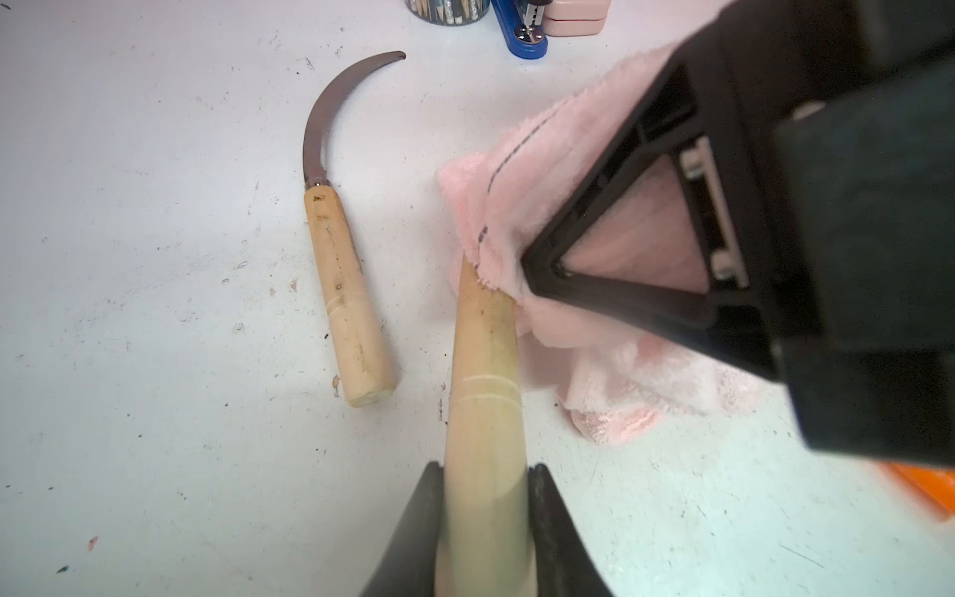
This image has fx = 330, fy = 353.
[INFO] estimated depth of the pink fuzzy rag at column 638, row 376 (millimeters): 112
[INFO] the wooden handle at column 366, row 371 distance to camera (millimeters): 156
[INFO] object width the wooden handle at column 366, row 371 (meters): 0.022
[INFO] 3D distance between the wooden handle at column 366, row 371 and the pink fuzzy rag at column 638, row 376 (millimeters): 115
